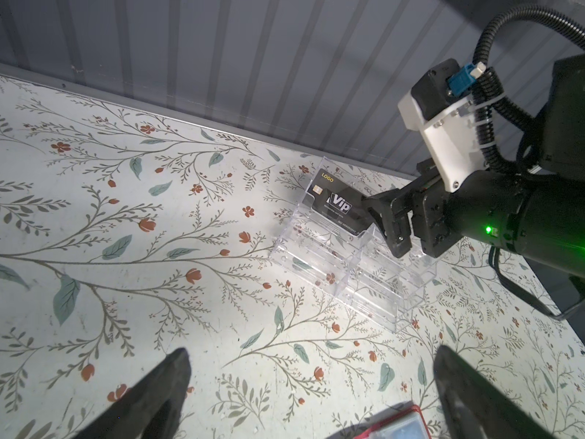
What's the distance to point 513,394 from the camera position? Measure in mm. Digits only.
339

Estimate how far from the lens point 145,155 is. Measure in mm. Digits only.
324

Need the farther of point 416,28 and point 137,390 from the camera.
point 416,28

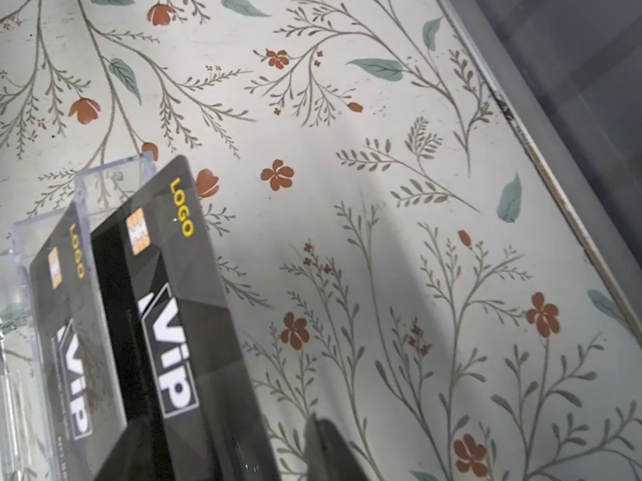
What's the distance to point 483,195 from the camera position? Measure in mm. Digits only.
277

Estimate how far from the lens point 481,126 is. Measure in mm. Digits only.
290

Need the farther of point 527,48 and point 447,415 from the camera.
point 527,48

